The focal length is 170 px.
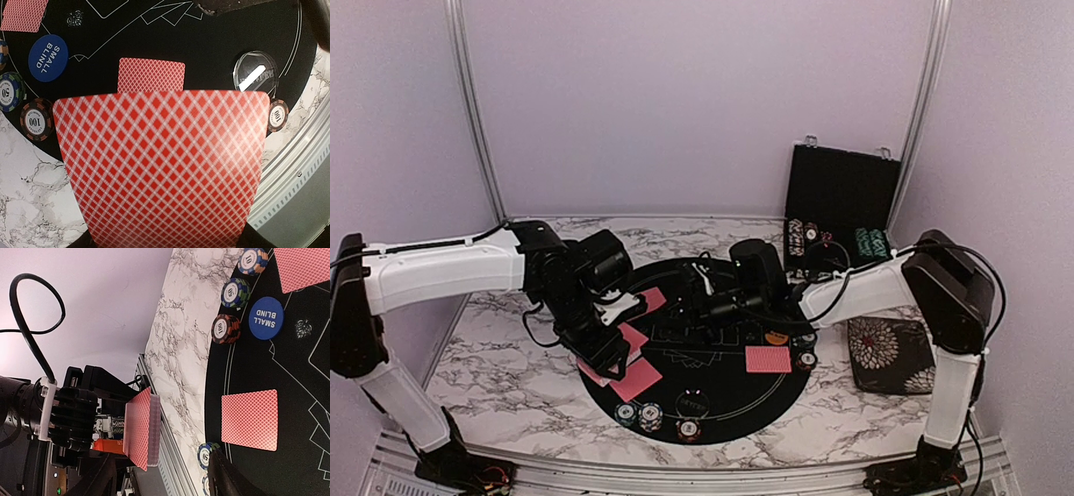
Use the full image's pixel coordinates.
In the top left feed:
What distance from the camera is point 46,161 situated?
0.557 ft

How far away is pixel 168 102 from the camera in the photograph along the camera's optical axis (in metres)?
0.046

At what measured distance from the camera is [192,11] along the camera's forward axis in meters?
0.147

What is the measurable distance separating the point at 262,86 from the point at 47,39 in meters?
0.234

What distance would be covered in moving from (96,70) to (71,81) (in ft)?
0.092

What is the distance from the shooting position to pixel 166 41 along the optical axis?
0.153m

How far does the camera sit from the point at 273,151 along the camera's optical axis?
214 mm

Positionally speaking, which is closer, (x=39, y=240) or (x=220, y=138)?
(x=220, y=138)

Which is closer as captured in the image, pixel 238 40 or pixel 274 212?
pixel 238 40

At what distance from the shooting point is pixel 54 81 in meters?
0.146

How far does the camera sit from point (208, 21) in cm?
15.2

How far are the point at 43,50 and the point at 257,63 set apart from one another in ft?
0.736

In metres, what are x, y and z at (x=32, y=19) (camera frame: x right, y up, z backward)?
(-0.144, 0.114, -0.121)

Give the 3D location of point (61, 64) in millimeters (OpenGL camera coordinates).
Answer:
(-103, 61, -139)

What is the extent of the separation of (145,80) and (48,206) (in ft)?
0.706

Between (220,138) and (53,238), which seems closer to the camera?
(220,138)

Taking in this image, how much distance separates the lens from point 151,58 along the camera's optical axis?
0.511 feet
